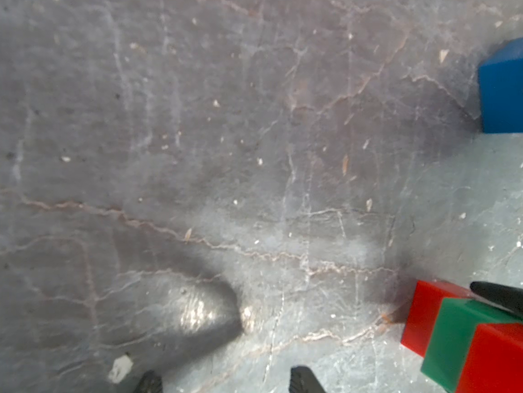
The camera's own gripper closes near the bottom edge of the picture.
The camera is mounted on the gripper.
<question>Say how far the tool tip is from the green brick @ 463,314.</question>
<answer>about 10.6 centimeters</answer>
